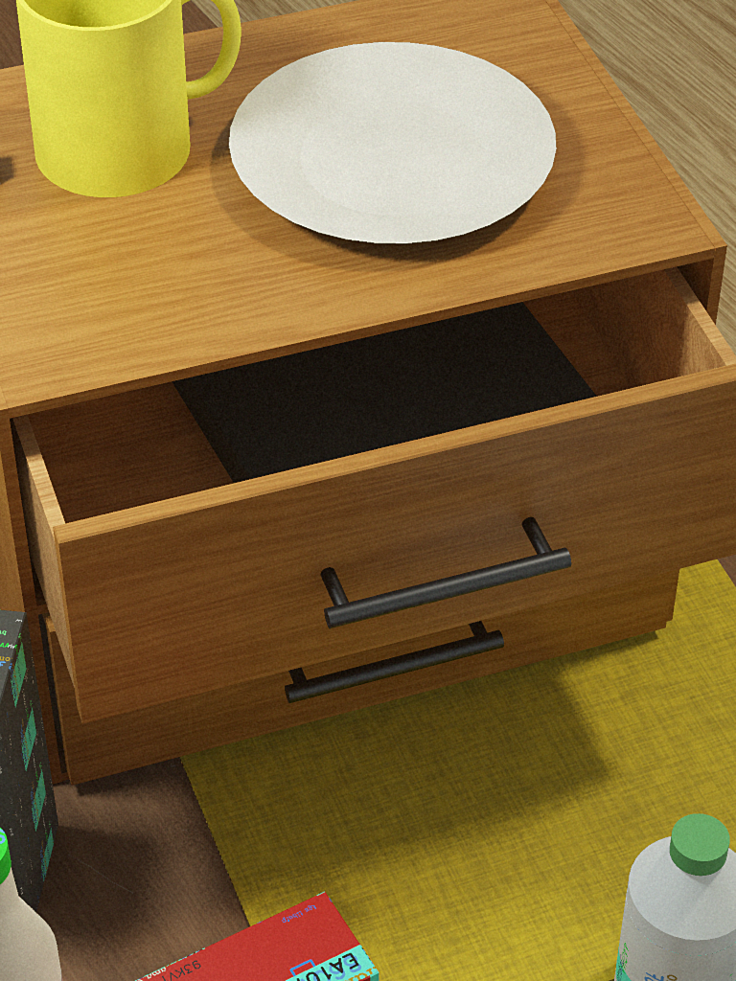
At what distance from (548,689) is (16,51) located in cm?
78.6

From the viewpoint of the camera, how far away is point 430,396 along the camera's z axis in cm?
138.1

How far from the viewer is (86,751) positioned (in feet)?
4.569

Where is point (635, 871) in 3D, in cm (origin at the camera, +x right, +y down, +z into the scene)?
(14.2, 20.2, 125.3)

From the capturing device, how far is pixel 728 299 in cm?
293.6

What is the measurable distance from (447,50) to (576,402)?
279mm

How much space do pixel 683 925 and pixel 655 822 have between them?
0.587 feet

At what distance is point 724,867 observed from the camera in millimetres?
1228

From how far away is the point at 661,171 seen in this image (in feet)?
4.382

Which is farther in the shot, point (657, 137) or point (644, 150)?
point (657, 137)

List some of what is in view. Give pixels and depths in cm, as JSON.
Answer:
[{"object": "plate", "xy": [392, 142], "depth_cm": 134.7}]

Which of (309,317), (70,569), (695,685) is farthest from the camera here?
(695,685)

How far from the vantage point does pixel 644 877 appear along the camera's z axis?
1.243 meters

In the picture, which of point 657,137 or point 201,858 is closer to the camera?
point 201,858

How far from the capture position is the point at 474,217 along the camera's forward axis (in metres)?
1.284

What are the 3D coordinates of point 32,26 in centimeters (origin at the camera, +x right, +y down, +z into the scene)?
(-17.8, -24.6, 125.3)

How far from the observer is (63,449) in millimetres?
1390

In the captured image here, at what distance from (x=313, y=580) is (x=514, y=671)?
0.948 feet
